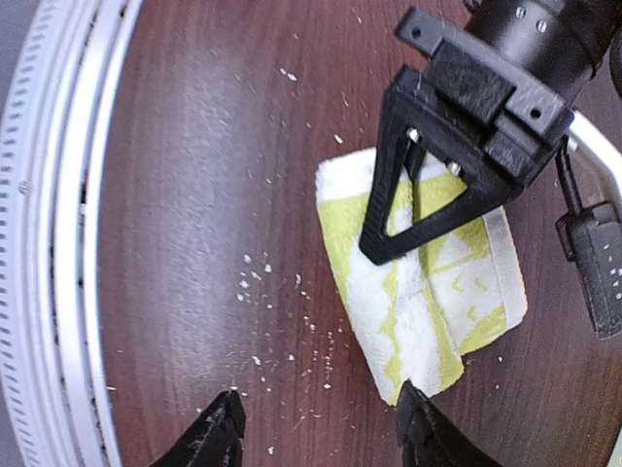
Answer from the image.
Prompt: Which lies at the greater depth: the surface at (390, 22) or the surface at (443, 108)?
[1] the surface at (390, 22) [2] the surface at (443, 108)
Response: [1]

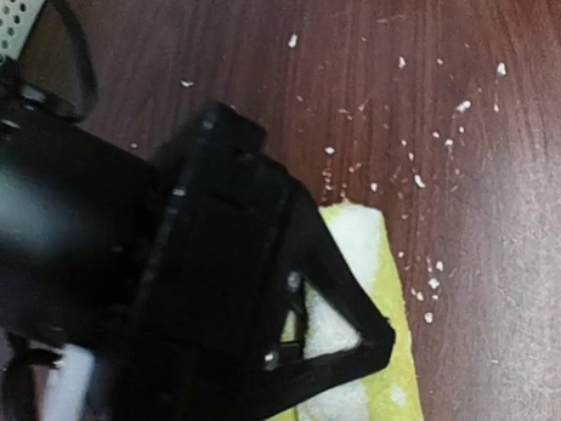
Prompt: Which lies at the greater depth: the surface at (465, 223) or the surface at (396, 24)?
[1] the surface at (396, 24) [2] the surface at (465, 223)
Response: [1]

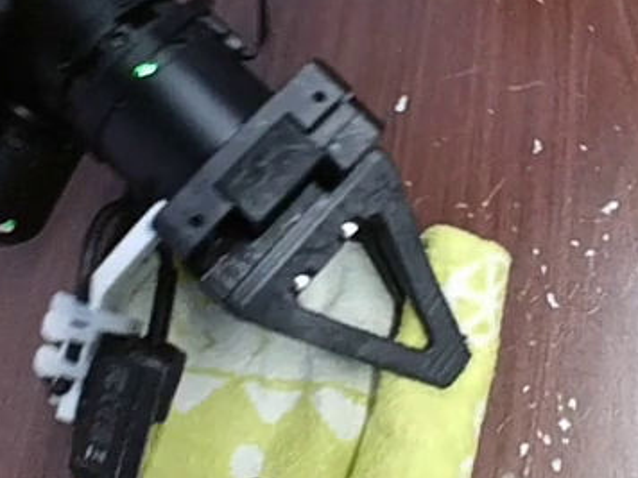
Prompt: Which lies at the greater depth: the surface at (0, 435) or the surface at (477, 278)?
[1] the surface at (0, 435) [2] the surface at (477, 278)
Response: [1]

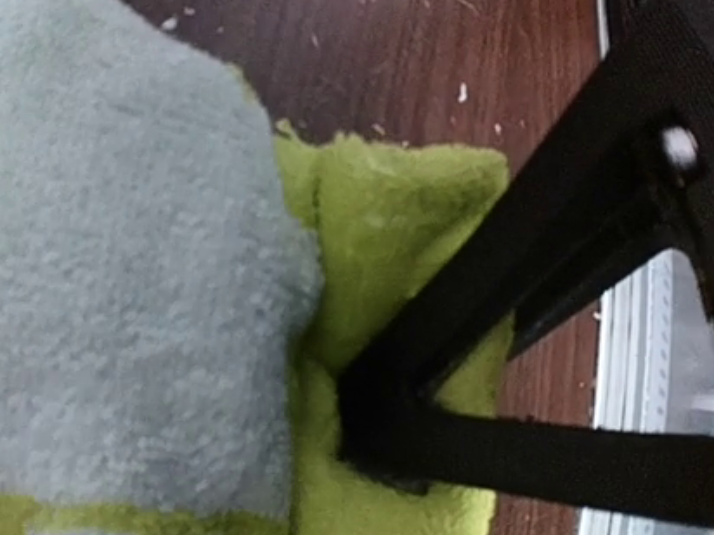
Prompt: Which lies at the greater depth: the surface at (285, 111) or the surface at (387, 407)?
[1] the surface at (285, 111) [2] the surface at (387, 407)
Response: [1]

